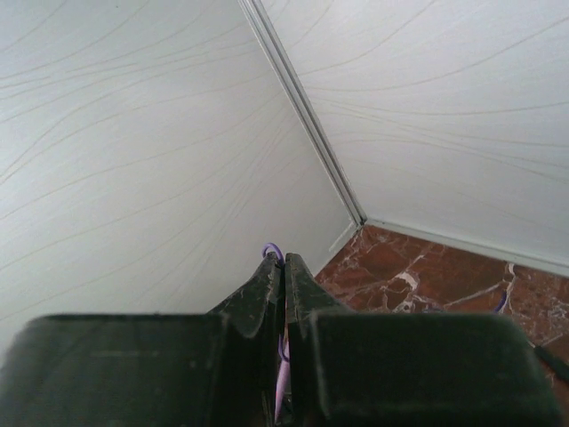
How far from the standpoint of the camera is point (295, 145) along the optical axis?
0.907 meters

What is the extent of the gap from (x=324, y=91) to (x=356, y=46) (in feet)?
0.536

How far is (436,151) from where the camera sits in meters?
0.674

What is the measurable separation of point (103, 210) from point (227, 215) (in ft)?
0.874

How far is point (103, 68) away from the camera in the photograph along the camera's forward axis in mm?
638

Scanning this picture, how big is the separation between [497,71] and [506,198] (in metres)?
0.245

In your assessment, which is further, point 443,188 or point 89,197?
point 443,188

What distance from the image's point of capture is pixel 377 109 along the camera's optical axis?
0.716 meters

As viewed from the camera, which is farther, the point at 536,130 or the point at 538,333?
the point at 538,333

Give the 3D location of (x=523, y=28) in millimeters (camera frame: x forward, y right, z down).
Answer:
(432, 296, -235)

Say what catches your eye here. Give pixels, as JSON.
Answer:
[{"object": "wire", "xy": [278, 253]}]

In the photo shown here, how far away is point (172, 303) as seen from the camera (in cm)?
79.8

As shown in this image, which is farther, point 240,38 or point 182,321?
point 240,38

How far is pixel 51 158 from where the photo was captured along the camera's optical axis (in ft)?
2.024

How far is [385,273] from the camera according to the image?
83.9 cm

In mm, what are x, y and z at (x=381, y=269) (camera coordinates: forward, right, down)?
(856, 233, 130)

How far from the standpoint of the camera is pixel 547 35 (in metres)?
0.420

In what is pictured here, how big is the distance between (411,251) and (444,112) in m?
0.366
